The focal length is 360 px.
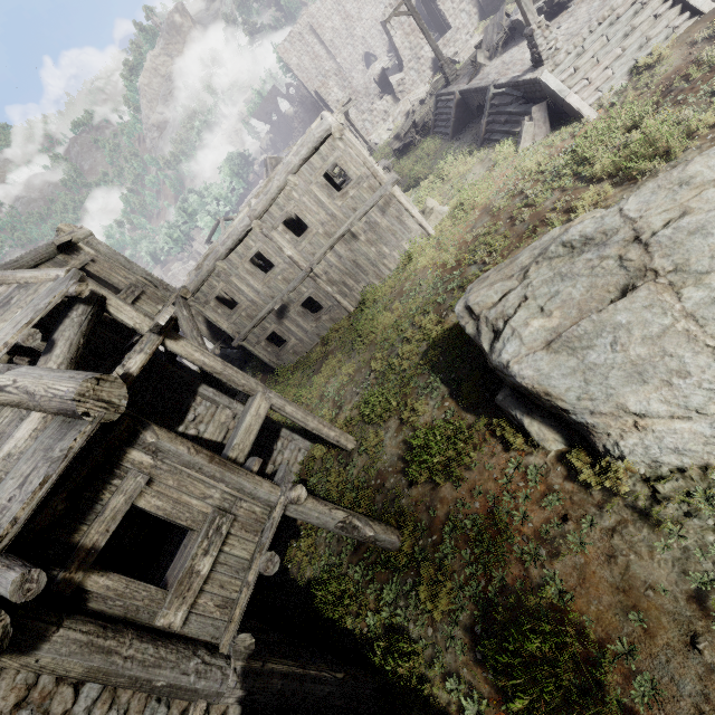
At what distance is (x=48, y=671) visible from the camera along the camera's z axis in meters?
3.54

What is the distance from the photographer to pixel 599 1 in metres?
12.3

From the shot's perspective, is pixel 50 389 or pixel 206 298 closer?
pixel 50 389

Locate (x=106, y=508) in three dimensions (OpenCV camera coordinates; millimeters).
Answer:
(-2990, 1805, 4262)

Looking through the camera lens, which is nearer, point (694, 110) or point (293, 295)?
point (694, 110)

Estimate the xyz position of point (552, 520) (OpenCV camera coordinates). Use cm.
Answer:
(305, 254, 559)

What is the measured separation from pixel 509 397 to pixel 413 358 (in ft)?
13.2

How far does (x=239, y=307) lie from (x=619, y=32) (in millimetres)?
16159

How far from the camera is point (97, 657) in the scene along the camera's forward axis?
3730 mm

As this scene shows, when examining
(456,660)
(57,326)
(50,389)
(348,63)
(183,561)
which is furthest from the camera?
(348,63)

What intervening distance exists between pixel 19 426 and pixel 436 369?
320 inches

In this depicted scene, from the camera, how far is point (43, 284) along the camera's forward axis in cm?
677

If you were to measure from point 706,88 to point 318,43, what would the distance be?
171ft

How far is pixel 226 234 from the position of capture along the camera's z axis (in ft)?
52.1

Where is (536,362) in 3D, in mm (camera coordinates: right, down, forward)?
(2876, 81, 5734)

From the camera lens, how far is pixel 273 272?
14.7m

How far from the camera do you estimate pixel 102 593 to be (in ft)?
13.4

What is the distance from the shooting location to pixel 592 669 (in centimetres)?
414

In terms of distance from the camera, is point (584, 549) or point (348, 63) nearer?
point (584, 549)

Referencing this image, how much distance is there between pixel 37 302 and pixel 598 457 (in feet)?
32.2

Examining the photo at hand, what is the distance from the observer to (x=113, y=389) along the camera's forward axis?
13.5ft

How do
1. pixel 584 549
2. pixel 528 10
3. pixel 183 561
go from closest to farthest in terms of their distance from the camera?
pixel 183 561 < pixel 584 549 < pixel 528 10

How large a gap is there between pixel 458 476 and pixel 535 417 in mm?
1922
